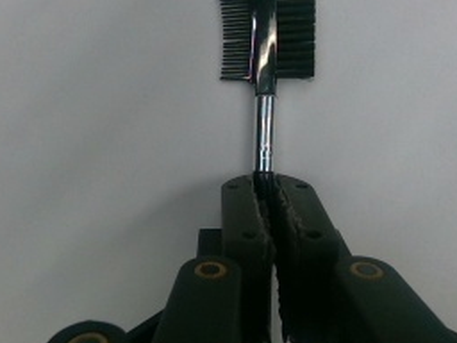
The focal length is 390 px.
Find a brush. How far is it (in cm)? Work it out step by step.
Pixel: (268, 15)
Opposite edges: (222, 77), (311, 77)
Span in pixels = 311 − 222 = 89 px
True span ≈ 2.5 cm
Distance from the camera = focal length × true span / span in pixels = 390 × 2.5 / 89 = 11.0 cm
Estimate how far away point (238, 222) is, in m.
0.077
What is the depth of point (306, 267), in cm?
7.1
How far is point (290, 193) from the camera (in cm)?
8.5
